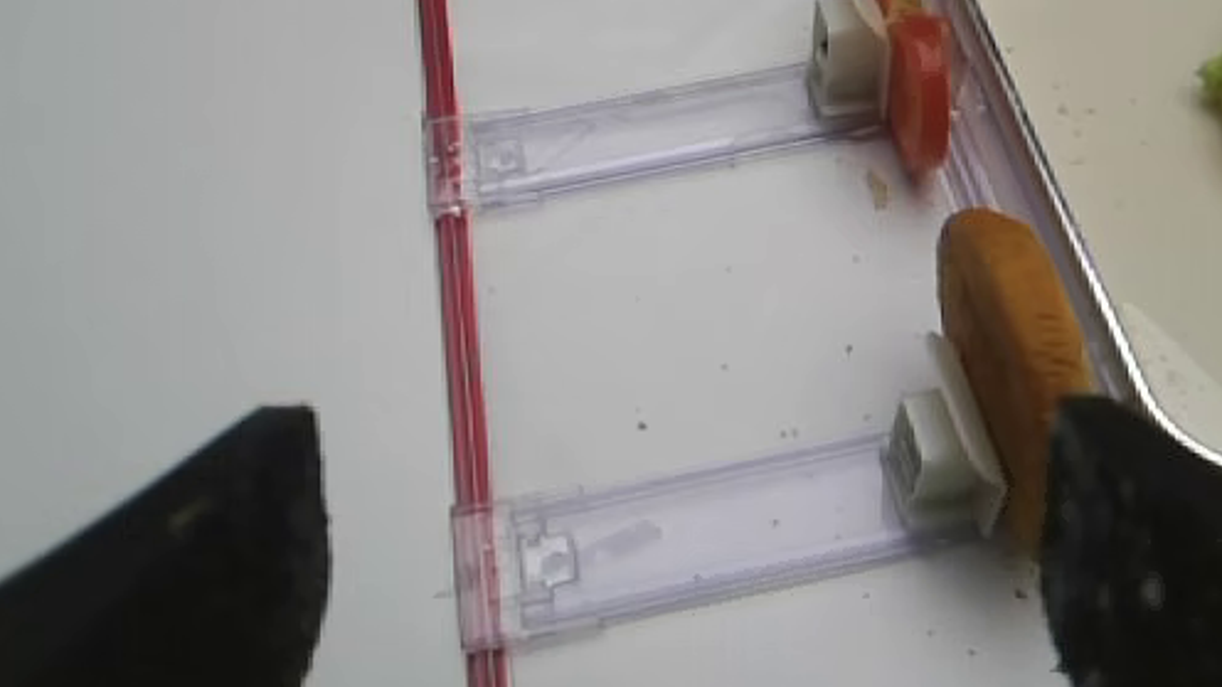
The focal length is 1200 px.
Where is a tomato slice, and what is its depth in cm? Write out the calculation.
Pixel: (917, 40)
Edge pixels: (917, 181), (921, 13)
Span in pixels = √((921 − 917)² + (181 − 13)²) = 168 px
Real span ≈ 5.1 cm
Distance from the camera = focal length × real span ÷ span in pixels = 1200 × 5.1 ÷ 168 = 36.4 cm
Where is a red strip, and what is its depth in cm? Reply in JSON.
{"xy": [459, 311], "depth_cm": 37.7}
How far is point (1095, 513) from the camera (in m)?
0.110
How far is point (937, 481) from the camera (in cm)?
29.9
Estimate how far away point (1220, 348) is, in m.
0.350
